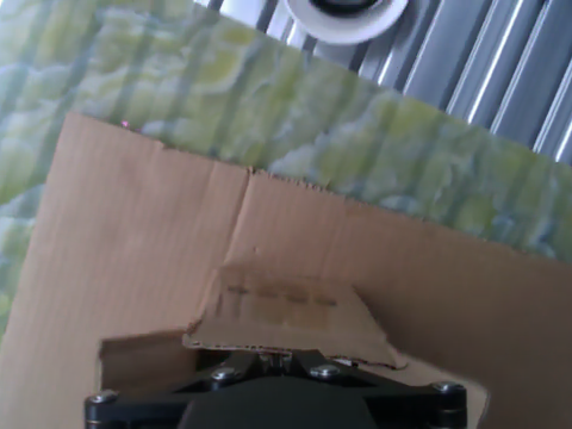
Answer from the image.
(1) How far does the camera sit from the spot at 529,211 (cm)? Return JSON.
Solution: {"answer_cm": 43.0}
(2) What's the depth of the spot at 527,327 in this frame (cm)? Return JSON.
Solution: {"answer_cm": 43.3}
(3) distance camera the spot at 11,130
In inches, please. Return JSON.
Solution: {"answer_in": 16.2}
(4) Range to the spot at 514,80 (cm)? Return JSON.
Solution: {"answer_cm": 42.1}
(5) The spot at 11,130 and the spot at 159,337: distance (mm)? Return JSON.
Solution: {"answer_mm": 242}
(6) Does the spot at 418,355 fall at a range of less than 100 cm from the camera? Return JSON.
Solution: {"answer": true}
